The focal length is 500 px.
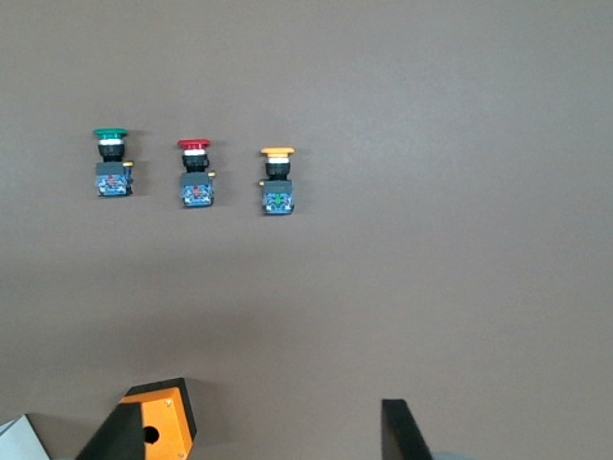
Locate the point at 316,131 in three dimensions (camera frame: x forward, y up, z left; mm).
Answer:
(601, 118, -12)

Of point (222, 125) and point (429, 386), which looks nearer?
point (222, 125)

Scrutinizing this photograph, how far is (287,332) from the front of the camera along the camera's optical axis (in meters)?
0.625

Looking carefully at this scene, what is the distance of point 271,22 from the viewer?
23.05 inches

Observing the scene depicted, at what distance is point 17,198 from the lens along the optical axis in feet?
1.963

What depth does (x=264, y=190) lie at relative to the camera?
0.577 meters

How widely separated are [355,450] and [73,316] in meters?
0.399

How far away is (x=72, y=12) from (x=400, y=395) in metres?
0.616

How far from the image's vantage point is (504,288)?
625mm

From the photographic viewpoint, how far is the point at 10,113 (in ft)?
1.930

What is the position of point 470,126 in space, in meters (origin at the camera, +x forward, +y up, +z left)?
(0.603, 0.124, -0.198)

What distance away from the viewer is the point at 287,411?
2.084 feet

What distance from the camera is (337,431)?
2.097ft

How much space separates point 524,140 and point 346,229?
0.790 ft

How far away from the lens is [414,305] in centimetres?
62.5

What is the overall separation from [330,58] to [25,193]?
1.331 ft

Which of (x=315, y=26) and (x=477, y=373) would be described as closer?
(x=315, y=26)

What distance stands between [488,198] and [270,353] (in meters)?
0.333

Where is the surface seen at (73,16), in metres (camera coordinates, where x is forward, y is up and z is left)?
(0.579, 0.253, 0.275)

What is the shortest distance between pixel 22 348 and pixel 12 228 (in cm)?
15.4

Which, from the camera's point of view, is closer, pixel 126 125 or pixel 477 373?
pixel 126 125
